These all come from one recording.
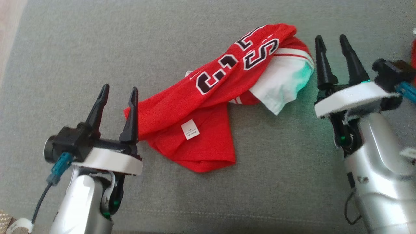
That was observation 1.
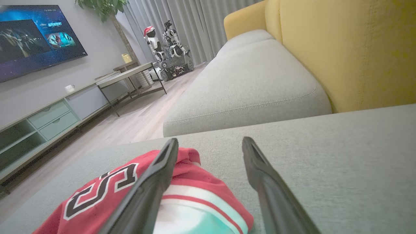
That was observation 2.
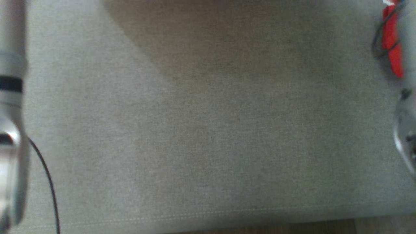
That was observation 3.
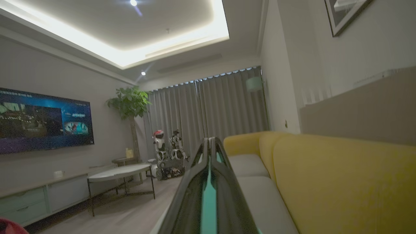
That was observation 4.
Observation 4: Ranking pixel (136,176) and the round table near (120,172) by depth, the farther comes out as pixel (136,176).
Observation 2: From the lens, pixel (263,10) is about 2.13 metres away.
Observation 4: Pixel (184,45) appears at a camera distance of 2.85 metres.
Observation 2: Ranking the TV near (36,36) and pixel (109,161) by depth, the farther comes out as the TV near (36,36).
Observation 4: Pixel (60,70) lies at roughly 2.31 metres from the camera.
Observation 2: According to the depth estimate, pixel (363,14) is 0.29 metres from the camera.
